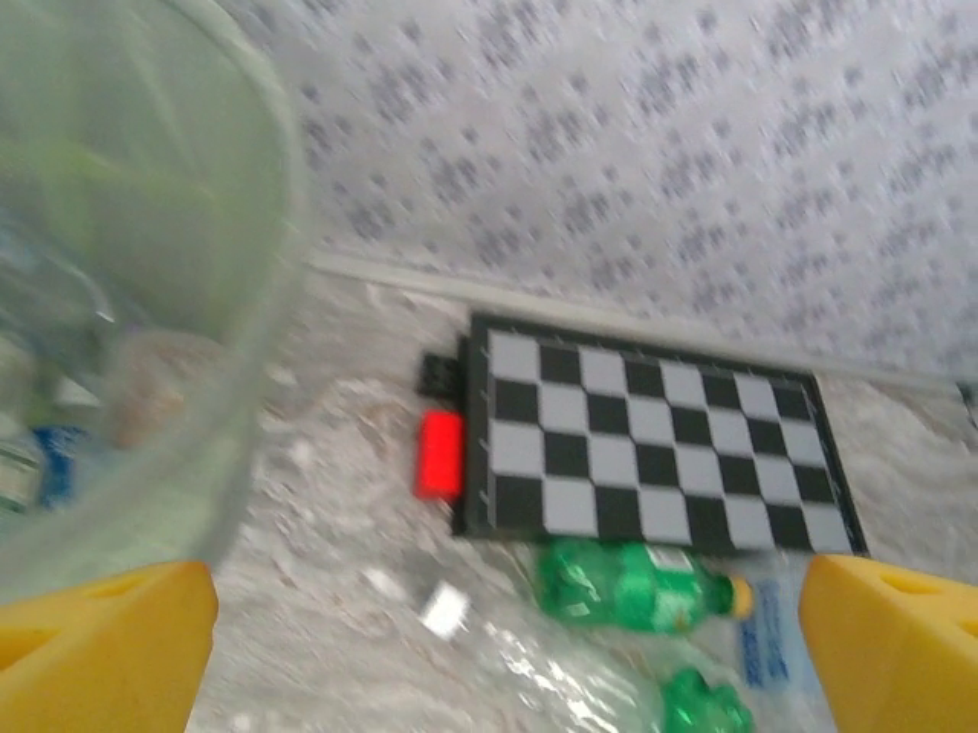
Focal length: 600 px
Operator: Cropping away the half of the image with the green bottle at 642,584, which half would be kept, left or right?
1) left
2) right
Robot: 1
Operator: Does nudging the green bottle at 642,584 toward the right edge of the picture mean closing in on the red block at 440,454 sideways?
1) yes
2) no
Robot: 2
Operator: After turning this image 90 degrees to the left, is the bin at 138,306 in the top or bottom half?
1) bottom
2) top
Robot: 1
